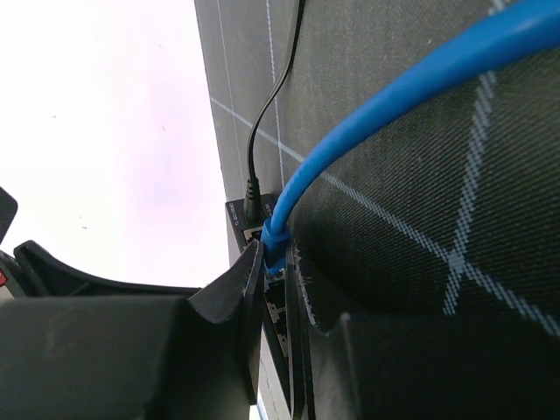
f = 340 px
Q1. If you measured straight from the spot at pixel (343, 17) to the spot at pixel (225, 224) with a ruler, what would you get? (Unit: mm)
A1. 392

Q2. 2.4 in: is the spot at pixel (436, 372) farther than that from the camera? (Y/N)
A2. N

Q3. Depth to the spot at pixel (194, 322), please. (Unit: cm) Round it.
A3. 4

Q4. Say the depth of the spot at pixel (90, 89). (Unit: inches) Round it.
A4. 14

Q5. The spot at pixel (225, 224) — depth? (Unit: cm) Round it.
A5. 46

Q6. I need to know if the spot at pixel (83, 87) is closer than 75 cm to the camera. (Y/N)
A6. Y

